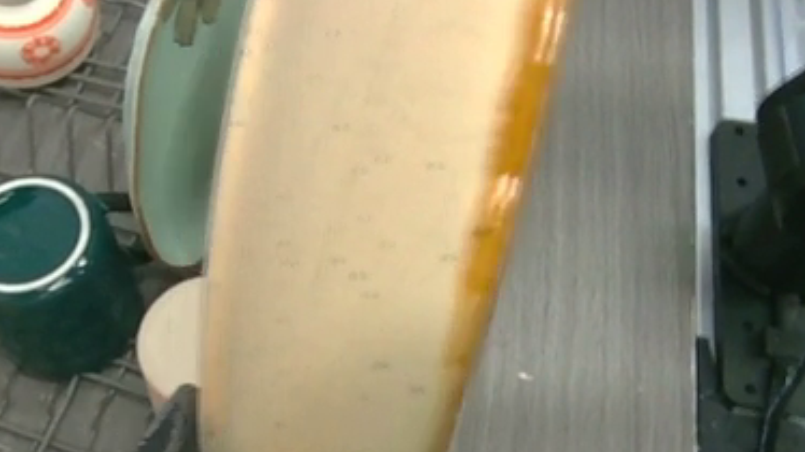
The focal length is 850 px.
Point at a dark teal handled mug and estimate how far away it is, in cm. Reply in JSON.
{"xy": [39, 261], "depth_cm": 42.4}
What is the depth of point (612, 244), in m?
0.53
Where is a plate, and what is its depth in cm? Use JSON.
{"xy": [188, 29], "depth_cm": 43.3}
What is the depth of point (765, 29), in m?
0.59
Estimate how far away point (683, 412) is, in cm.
47.8
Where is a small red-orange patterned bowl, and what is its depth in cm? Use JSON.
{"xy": [16, 3], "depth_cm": 53.3}
